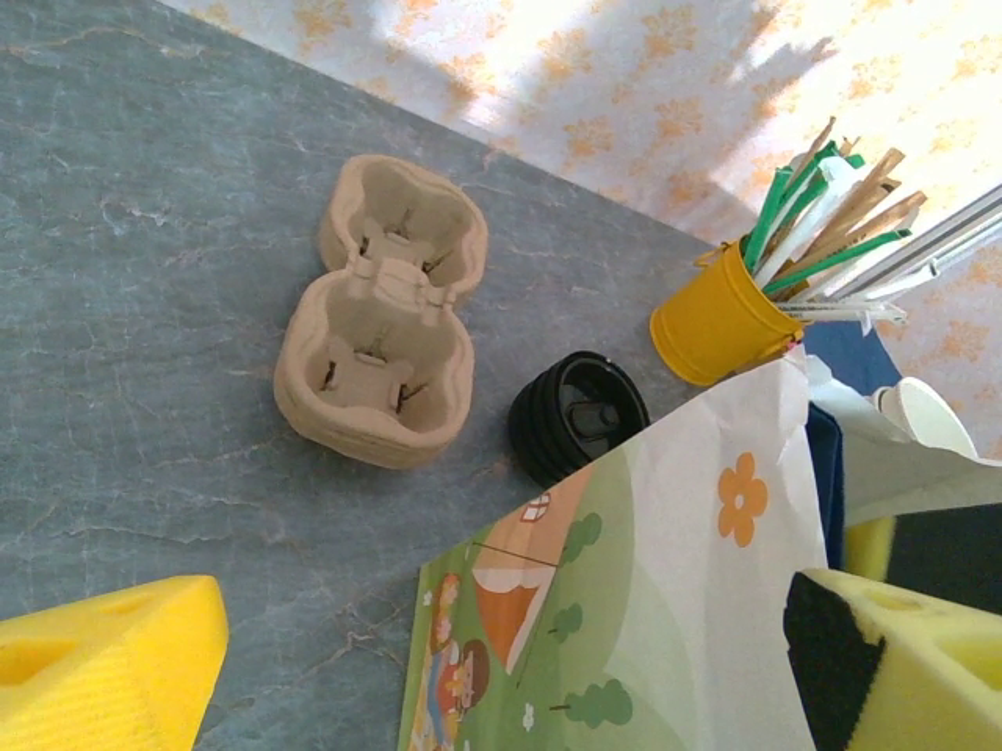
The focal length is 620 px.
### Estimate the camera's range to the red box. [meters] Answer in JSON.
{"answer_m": null}

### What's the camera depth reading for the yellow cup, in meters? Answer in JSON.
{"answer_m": 0.536}

